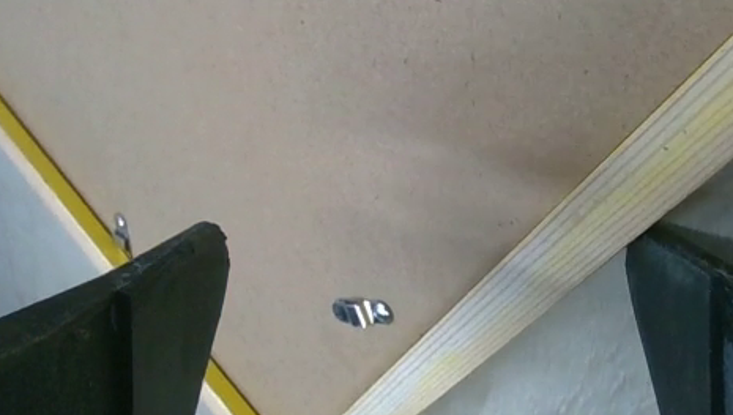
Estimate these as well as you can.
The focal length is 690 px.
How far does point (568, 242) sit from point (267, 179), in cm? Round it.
10 cm

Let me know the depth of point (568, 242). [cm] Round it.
15 cm

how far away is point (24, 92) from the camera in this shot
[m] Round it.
0.30 m

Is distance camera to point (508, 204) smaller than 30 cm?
yep

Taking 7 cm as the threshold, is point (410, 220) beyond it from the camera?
yep

